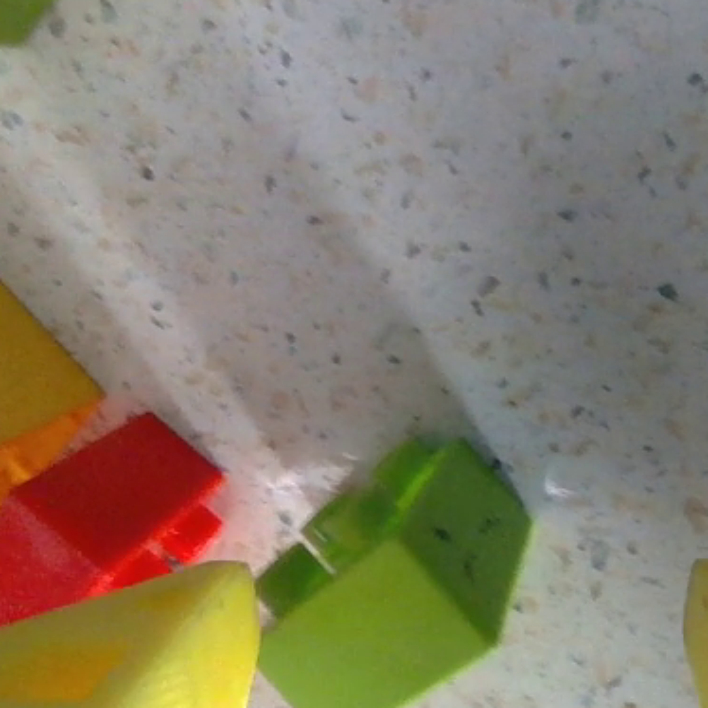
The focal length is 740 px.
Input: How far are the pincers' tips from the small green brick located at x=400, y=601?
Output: 9 mm
